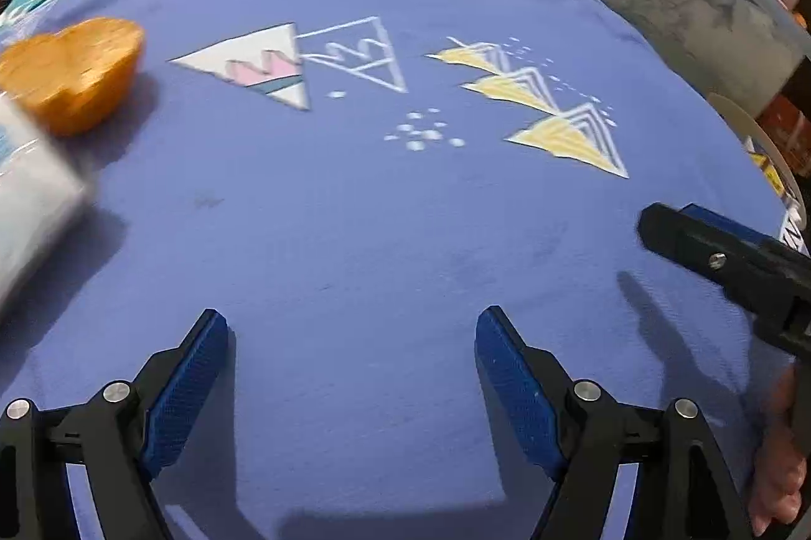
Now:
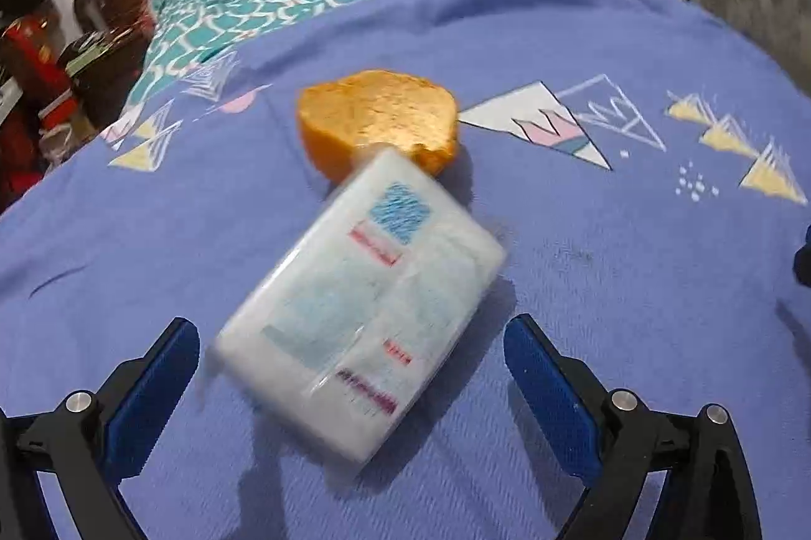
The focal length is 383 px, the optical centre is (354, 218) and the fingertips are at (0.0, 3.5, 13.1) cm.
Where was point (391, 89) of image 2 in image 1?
[109, 35]
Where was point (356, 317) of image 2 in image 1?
out of view
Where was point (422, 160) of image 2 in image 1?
[65, 103]
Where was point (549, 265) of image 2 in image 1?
[169, 209]
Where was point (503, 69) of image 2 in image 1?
[261, 12]
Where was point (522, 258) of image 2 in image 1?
[149, 199]
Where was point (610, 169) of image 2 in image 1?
[306, 110]
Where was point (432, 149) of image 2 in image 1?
[76, 93]
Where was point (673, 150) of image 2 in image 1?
[415, 94]
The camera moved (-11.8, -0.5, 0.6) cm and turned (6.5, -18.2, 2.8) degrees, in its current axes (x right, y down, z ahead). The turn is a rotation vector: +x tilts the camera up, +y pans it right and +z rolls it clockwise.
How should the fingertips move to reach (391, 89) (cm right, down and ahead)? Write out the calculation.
Same point in image 1: (109, 35)
Lens distortion: too large to triangulate
Depth by eye ≈ 21.5 cm
Right of the camera ≈ 2.1 cm
Down from the camera ≈ -7.5 cm
Offset = (right, down, depth) − fingertips = (2.1, -7.5, 21.5) − (0.0, 3.5, 13.1) = (2.1, -11.0, 8.4) cm
Is that point where the fingertips would close? no
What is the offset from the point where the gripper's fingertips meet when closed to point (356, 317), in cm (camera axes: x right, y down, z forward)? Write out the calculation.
Same point in image 1: out of view, so can't triangulate
Depth by eye ≈ 11.4 cm
Right of the camera = (x − centre x) × depth ÷ focal length = (356 − 354) × 11.4 ÷ 383 = 0.1 cm
Down from the camera = (y − centre y) × depth ÷ focal length = (317 − 218) × 11.4 ÷ 383 = 2.9 cm
Offset = (right, down, depth) − fingertips = (0.1, 2.9, 11.4) − (0.0, 3.5, 13.1) = (0.1, -0.6, -1.7) cm
Is that point where the fingertips would close? yes
